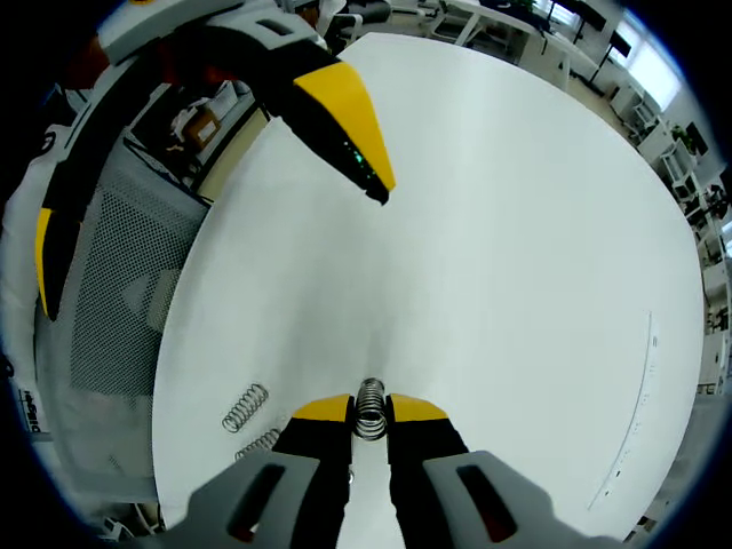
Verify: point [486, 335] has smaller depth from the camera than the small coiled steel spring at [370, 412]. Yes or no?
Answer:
No.
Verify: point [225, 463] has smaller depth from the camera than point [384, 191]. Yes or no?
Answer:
No.
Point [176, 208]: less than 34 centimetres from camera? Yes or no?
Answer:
Yes.
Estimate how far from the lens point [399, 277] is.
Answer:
The camera is 18.3 centimetres from point [399, 277].
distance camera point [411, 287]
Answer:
The depth is 18.1 centimetres.
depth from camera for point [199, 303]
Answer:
About 18.4 centimetres from the camera.
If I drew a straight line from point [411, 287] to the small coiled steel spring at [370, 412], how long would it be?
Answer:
Looks like 10.4 centimetres.
